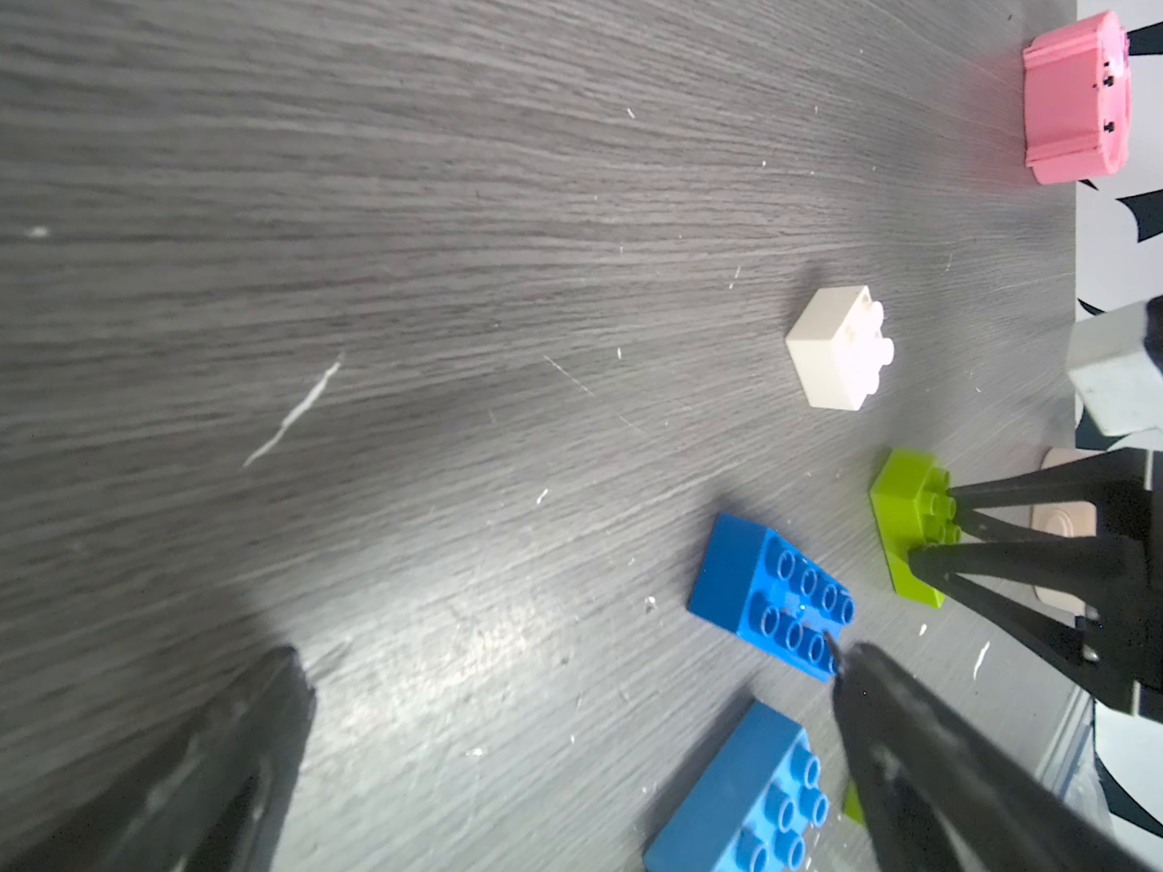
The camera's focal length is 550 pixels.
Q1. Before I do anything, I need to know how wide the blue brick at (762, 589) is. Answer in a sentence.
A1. A grasp on the blue brick at (762, 589) requires a jaw opening of about 3.0 cm.

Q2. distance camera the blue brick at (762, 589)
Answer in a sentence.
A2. In camera coordinates, the blue brick at (762, 589) has a depth of 16.0 cm.

